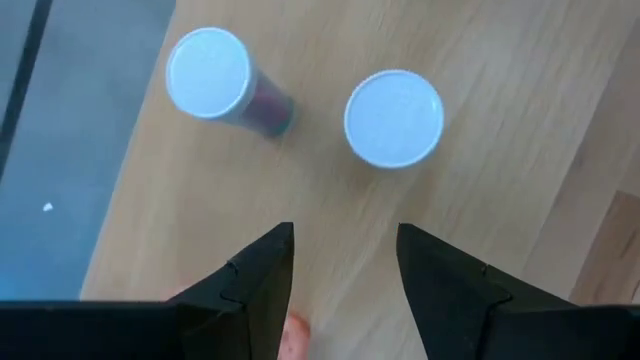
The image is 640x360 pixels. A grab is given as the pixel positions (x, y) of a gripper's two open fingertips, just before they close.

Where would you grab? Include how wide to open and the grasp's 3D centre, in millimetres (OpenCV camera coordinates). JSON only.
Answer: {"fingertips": [[325, 107], [452, 159]], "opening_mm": 49, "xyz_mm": [23, -18, 117]}

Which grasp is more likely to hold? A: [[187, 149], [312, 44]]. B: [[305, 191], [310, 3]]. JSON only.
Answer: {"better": "A", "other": "slips"}

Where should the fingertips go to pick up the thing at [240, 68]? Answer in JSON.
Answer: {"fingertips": [[216, 153], [280, 38]]}

